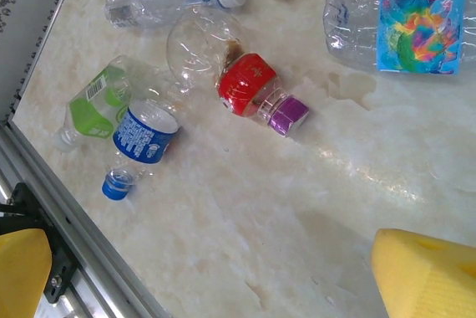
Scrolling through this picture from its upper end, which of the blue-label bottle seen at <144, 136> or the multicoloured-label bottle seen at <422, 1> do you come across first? the multicoloured-label bottle
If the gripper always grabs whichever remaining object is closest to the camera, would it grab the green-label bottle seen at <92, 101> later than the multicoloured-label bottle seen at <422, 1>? yes
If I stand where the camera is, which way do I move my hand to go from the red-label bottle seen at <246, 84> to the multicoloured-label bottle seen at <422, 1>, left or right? right
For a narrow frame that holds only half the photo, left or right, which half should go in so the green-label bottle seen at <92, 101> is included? left
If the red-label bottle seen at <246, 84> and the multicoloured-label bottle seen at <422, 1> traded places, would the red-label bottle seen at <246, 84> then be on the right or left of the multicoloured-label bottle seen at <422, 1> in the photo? right
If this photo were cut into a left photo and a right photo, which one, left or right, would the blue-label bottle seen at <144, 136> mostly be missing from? right
